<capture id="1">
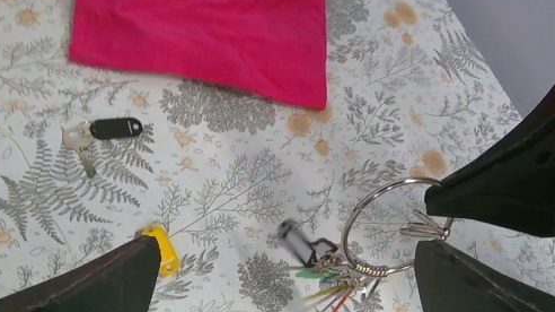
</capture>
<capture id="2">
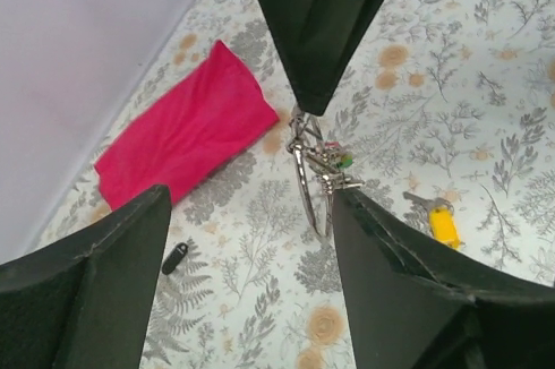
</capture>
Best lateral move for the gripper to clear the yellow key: left.
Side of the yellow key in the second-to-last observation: left.
